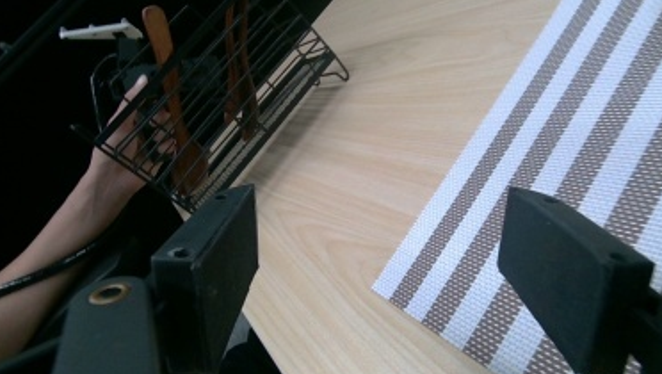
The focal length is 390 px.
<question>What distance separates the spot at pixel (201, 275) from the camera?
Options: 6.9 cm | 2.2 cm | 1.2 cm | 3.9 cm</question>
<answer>6.9 cm</answer>
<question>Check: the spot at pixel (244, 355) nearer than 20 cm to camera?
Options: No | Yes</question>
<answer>No</answer>
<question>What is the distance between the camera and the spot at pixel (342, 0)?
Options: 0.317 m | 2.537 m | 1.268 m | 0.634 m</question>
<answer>0.634 m</answer>
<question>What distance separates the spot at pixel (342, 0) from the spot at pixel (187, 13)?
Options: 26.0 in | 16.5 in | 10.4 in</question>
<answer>26.0 in</answer>
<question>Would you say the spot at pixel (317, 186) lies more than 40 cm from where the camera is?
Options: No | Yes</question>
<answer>No</answer>
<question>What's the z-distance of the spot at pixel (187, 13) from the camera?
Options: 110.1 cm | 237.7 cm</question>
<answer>110.1 cm</answer>
